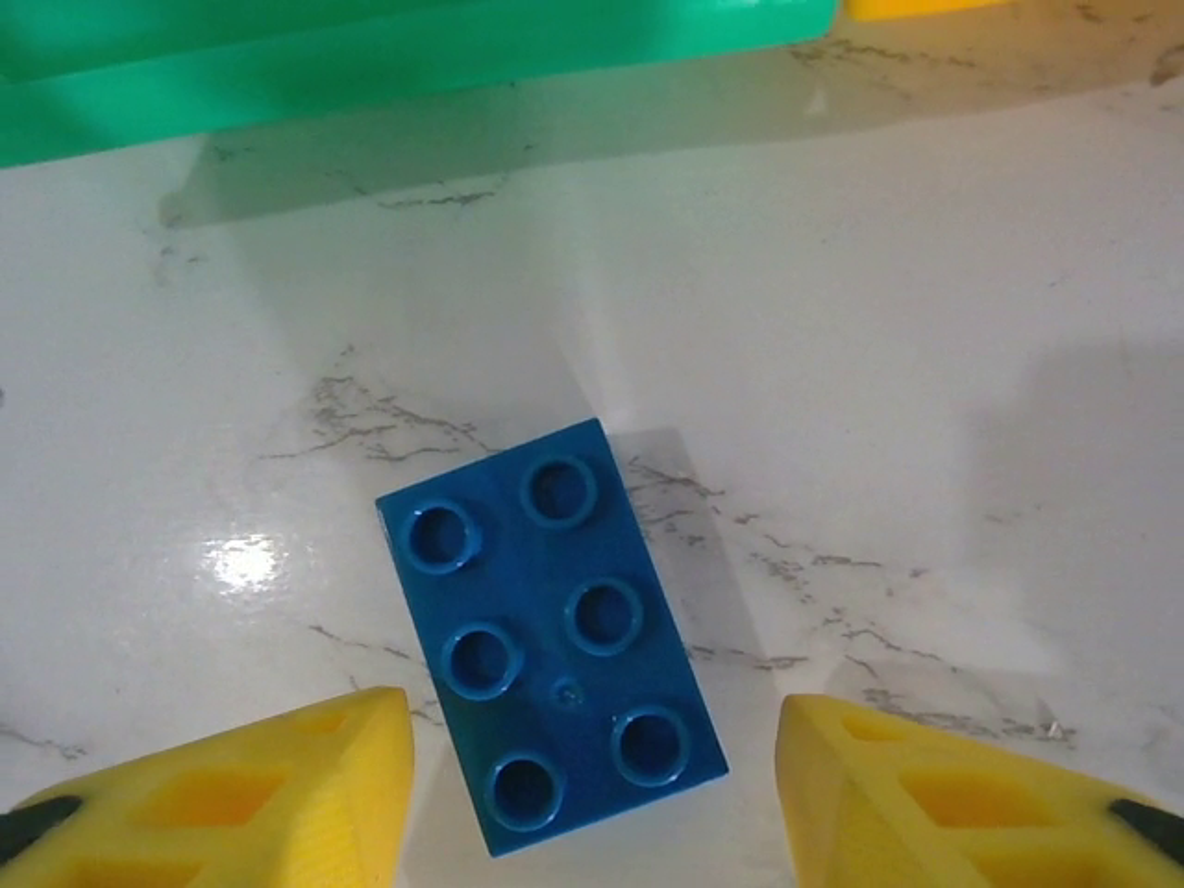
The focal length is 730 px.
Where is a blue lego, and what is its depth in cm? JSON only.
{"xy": [574, 707], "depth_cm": 8.7}
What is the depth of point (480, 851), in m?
0.107
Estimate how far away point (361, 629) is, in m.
0.112
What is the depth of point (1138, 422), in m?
0.107
